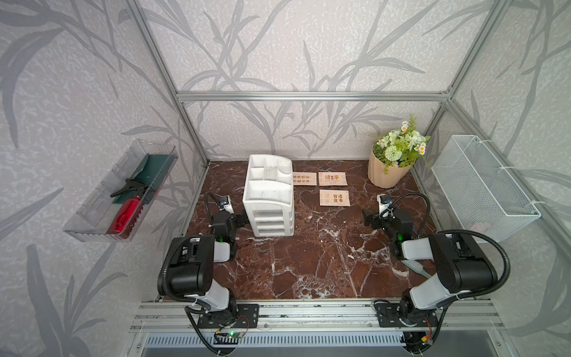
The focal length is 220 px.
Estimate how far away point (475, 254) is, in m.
0.484
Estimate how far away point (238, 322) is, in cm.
73.4
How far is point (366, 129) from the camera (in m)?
1.136
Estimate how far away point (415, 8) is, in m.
0.744
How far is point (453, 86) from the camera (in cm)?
92.1
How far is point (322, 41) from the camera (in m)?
0.822
